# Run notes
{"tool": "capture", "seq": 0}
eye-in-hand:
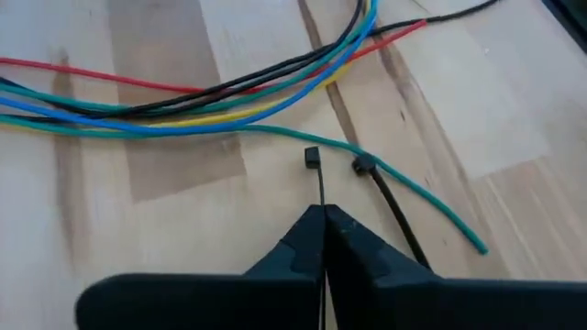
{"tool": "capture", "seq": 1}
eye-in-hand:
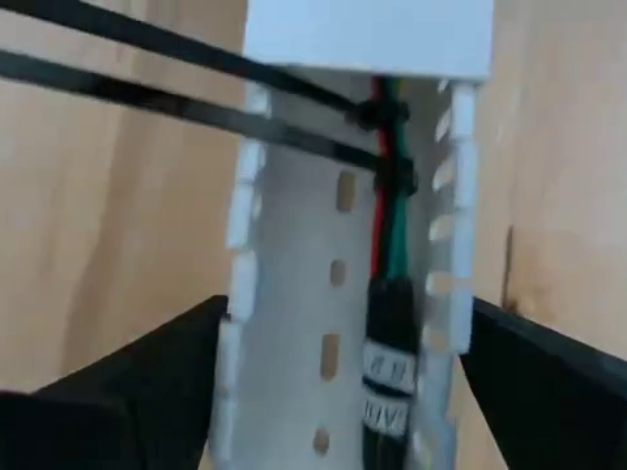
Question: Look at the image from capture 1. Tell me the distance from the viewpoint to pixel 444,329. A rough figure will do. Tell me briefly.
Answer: Estimated at 88mm.

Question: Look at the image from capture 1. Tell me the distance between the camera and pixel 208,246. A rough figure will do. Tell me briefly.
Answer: 143mm from the camera.

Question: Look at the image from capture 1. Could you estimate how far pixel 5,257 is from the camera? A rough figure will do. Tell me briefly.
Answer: About 136mm.

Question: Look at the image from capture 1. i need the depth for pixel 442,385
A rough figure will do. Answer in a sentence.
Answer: The camera is 89mm from pixel 442,385.

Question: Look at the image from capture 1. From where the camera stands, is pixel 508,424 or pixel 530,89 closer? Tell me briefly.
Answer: pixel 508,424

